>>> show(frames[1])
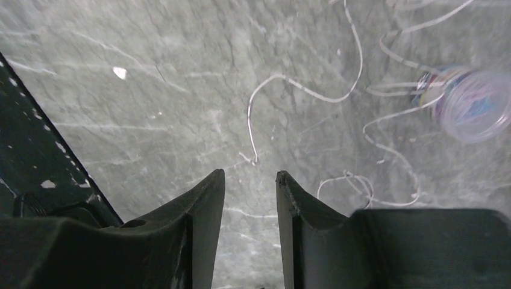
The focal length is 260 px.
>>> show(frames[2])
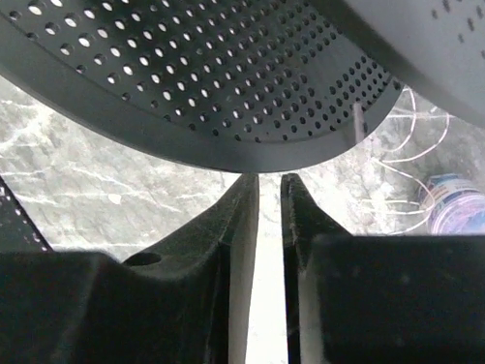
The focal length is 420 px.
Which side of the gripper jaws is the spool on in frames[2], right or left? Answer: right
